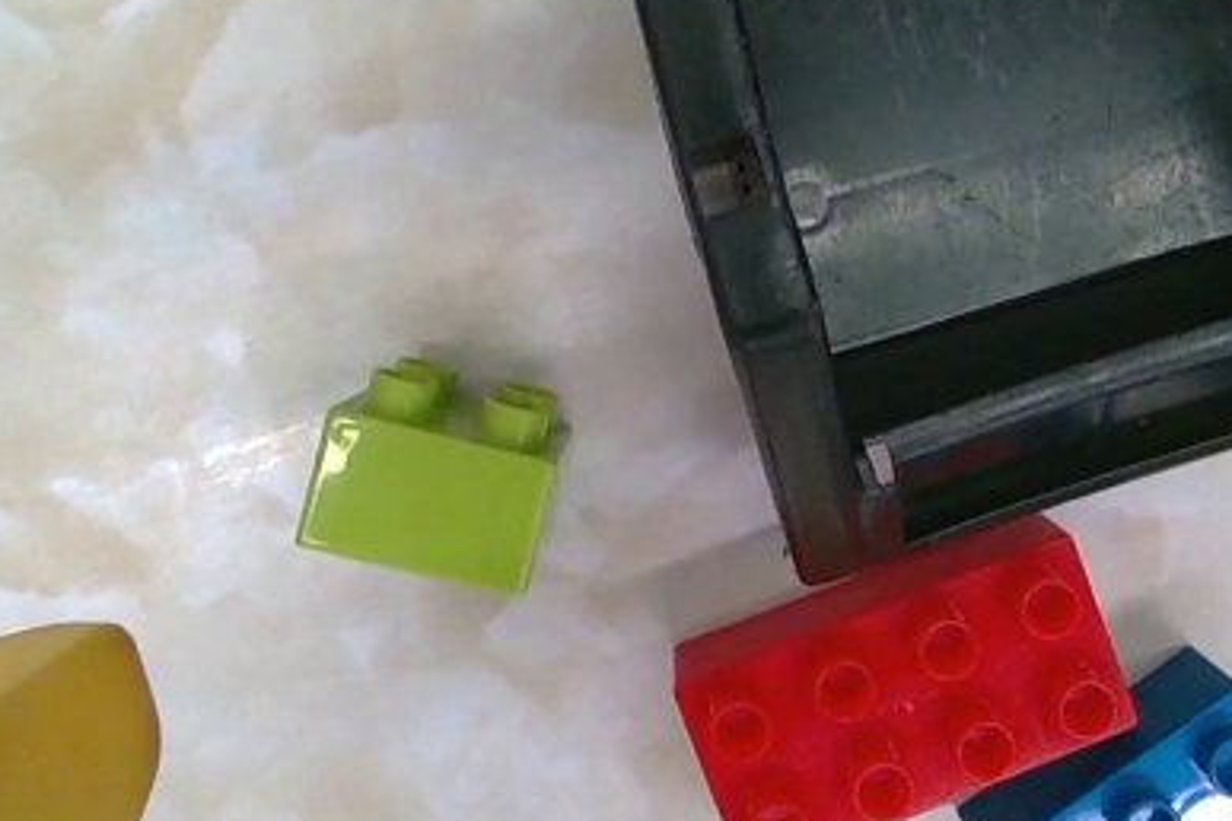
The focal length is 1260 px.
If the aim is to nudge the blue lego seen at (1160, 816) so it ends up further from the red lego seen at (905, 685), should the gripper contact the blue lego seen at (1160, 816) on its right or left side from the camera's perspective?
left
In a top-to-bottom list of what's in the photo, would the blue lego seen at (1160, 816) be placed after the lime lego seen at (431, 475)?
yes
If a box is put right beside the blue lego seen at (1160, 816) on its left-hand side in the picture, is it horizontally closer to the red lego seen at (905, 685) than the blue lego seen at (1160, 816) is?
yes
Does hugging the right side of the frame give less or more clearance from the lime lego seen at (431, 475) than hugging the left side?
more
